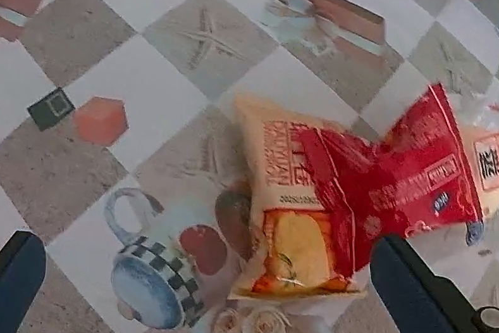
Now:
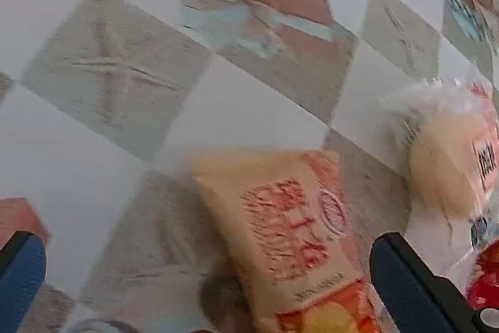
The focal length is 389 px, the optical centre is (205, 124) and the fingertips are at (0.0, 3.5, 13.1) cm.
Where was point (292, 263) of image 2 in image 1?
[285, 175]
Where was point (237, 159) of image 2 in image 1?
[271, 105]
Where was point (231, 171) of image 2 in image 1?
[264, 109]
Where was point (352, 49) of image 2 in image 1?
[396, 65]
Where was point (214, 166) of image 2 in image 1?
[253, 102]
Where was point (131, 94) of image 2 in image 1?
[212, 56]
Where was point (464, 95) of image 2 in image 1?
[481, 107]
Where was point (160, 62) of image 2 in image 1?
[239, 42]
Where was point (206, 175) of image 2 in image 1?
[244, 105]
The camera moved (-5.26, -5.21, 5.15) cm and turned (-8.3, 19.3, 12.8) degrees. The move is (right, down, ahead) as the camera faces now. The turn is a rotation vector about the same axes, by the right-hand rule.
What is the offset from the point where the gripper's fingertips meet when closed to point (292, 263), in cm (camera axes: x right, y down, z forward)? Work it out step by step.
Same point in image 1: (285, 175)
Lens distortion: noticeable, but triangulation still works here
With the camera's turn undone = (285, 175) rotated by (8.3, -19.3, -12.8) degrees = (156, 114)
Parallax in y = 114 - 263 = -149 px
Pixels from centre = 114 - 124 = -10 px
Depth = (focal length * move down - pixels from centre * move ahead) / parallax = (389 * (-5.21) - (-10) * 5.15) / (-149) = (-2026.69 - (-51.5)) / (-149) = -1975.19 / (-149) = 13.3 cm
Right of the camera ≈ 3.2 cm
Down from the camera ≈ 5.1 cm
Offset = (right, down, depth) - fingertips = (3.2, 5.1, 13.3) - (0.0, 3.5, 13.1) = (3.2, 1.6, 0.2) cm
Between the fingers? maybe
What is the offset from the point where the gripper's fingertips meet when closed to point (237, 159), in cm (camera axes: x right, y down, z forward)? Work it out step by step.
Same point in image 1: (271, 105)
Lens distortion: small
With the camera's turn undone = (271, 105) rotated by (8.3, -19.3, -12.8) degrees = (127, 48)
Parallax in y = 48 - 159 = -111 px
Pixels from centre = 48 - 124 = -76 px
Depth = (focal length * move down - pixels from centre * move ahead) / parallax = (389 * (-5.21) - (-76) * 5.15) / (-111) = (-2026.69 - (-391.4)) / (-111) = -1635.29 / (-111) = 14.7 cm
Right of the camera = (x - centre x) * depth / focal length = (237 - 205) * 14.7 / 389 = 1.2 cm
Down from the camera = (y - centre y) * depth / focal length = (159 - 124) * 14.7 / 389 = 1.3 cm
Offset = (right, down, depth) - fingertips = (1.2, 1.3, 14.7) - (0.0, 3.5, 13.1) = (1.2, -2.2, 1.6) cm
Between the fingers? no
